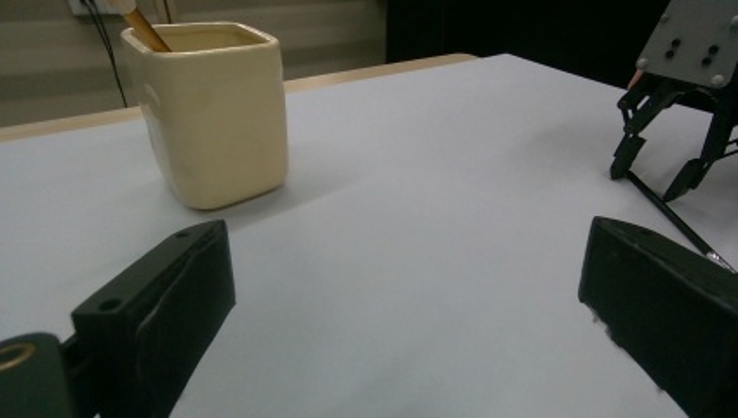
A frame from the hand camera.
Question: What is the distance between the camera and the point at (542, 128) in mm?
Answer: 432

Question: How far does the point at (542, 128) sit from the point at (369, 397) in mm?
Answer: 373

Question: Along the viewing direction, how far away is the point at (510, 232) in mm?
Answer: 276

Question: From the camera, how far is the point at (385, 119) in mm?
Answer: 425

Question: Give me the depth of the point at (46, 302). (Unit: mm)
Answer: 203

Question: What's farther from the viewpoint: the point at (206, 164) or the point at (369, 397)?
Answer: point at (206, 164)

Question: I want to know how far the point at (467, 183) is from the camera. (Unit: mm)
Answer: 326

